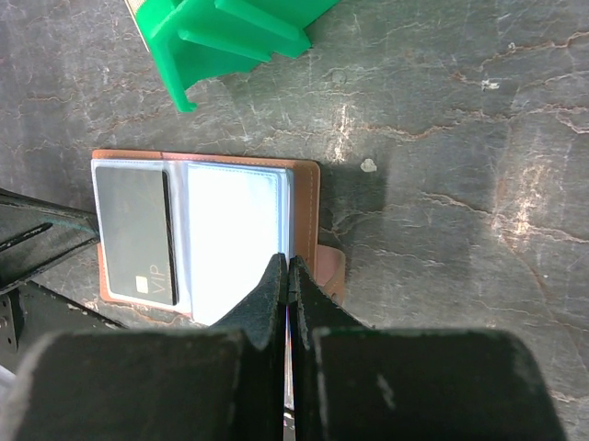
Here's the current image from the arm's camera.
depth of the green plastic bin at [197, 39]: 10.7 centimeters
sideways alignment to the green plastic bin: left: 2.6 centimeters
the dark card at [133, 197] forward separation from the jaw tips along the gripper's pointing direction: 7.0 centimeters
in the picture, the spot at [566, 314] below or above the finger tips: below
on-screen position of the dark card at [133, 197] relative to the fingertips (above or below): above
